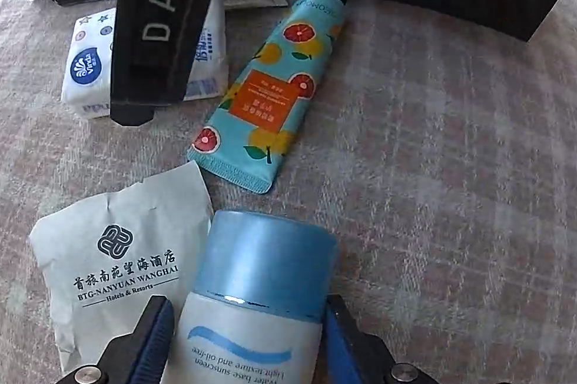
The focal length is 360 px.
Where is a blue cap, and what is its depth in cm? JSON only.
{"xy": [264, 263], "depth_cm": 10.1}
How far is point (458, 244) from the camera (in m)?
0.13
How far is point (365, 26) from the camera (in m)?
0.16
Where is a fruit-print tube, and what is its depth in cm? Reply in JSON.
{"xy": [244, 143], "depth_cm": 14.3}
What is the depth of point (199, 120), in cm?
15.4
